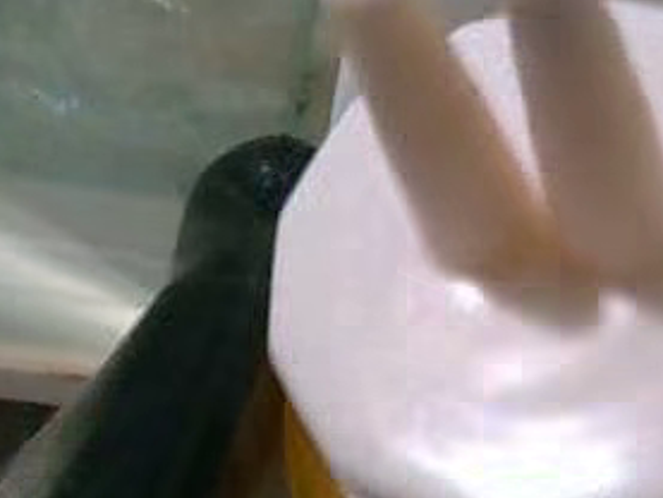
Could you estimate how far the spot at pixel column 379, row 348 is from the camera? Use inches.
2.4 inches.
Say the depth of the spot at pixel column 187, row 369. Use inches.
2.5 inches.
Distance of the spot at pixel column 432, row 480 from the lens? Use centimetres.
5.7 centimetres.
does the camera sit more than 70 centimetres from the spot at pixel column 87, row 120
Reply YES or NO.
NO.
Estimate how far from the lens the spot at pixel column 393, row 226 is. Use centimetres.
6.4 centimetres.
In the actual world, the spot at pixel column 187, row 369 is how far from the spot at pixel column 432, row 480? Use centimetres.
1.7 centimetres.
